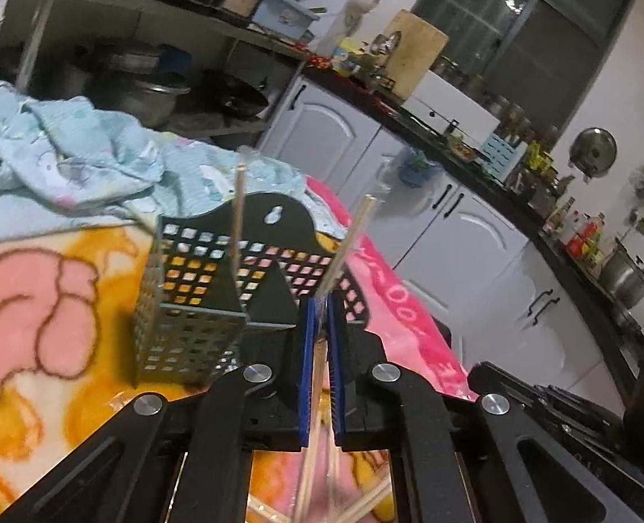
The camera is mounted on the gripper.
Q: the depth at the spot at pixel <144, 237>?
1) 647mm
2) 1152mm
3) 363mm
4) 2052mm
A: 3) 363mm
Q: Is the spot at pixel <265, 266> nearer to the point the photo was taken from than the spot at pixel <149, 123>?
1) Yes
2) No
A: 1) Yes
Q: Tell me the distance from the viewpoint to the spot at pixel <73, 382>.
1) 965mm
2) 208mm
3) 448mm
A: 2) 208mm
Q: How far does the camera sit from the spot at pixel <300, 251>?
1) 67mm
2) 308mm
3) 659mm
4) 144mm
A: 2) 308mm
